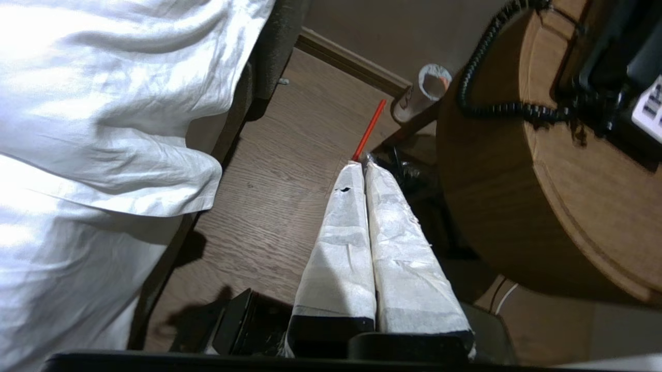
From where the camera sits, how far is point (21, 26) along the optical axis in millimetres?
187

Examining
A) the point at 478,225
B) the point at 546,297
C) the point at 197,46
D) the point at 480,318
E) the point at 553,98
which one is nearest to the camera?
the point at 197,46

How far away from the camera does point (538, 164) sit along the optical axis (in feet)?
1.039

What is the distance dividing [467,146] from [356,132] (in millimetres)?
582

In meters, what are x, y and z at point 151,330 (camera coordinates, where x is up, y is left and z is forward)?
(-0.321, 0.413, 0.750)

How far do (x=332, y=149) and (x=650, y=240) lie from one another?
705 mm

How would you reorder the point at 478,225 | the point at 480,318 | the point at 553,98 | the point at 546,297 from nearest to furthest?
1. the point at 553,98
2. the point at 478,225
3. the point at 480,318
4. the point at 546,297

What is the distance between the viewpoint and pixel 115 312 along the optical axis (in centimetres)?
36.8

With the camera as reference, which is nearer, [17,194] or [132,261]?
[17,194]

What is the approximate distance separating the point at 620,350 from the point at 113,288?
1.225m

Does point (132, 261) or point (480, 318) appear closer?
point (132, 261)

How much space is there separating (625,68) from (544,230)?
0.161 m

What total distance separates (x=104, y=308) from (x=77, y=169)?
0.597ft

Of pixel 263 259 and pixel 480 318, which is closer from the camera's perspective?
pixel 480 318

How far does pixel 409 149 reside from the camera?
982mm

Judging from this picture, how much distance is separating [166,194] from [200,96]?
93 millimetres

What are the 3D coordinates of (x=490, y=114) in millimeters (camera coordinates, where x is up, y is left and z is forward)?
(77, -163, 342)

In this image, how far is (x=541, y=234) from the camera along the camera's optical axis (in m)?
0.341

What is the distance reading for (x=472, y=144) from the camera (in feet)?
1.295

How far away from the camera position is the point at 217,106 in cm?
32.2

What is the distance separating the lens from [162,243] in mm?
432

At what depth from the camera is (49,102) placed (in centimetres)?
20.2

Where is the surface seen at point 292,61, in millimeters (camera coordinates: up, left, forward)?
(372, 117, 959)
